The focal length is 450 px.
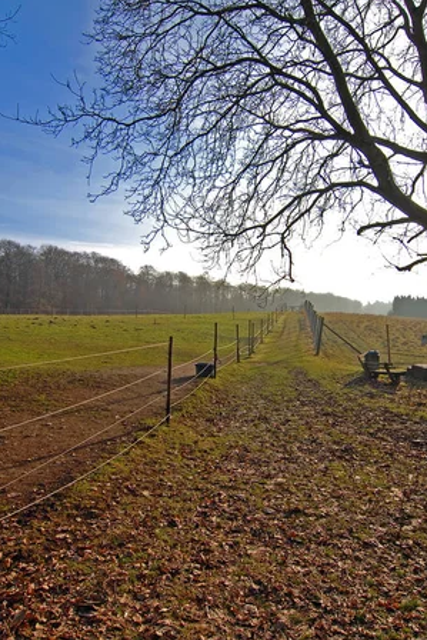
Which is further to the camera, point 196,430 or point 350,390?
point 350,390

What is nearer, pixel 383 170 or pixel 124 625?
pixel 124 625

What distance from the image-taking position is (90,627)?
363cm

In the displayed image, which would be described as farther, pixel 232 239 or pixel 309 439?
pixel 232 239

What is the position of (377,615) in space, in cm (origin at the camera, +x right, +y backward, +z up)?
(131, -376, -232)

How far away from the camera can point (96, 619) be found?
3.73 metres

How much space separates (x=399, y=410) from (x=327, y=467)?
15.4 feet

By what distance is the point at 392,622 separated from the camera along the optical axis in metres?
3.66

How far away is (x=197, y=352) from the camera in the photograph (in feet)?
86.5

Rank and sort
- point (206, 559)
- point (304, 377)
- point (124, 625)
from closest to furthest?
1. point (124, 625)
2. point (206, 559)
3. point (304, 377)

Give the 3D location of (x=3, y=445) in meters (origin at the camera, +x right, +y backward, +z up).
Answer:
(-3.54, -7.99, -2.09)

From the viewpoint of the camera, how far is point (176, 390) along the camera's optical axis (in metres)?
13.1

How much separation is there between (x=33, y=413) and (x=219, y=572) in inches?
293

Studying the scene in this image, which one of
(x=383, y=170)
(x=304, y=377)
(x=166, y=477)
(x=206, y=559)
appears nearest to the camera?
(x=206, y=559)

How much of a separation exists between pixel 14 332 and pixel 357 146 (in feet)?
89.8

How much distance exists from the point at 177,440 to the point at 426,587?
5092 millimetres

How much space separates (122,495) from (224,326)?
141 feet

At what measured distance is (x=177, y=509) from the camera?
570cm

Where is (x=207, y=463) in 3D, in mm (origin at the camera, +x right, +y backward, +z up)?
(-83, -7412, -2255)

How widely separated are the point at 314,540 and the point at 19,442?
547 centimetres

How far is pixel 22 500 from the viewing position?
5764 mm

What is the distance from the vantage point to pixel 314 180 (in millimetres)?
12247

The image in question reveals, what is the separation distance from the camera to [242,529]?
521cm
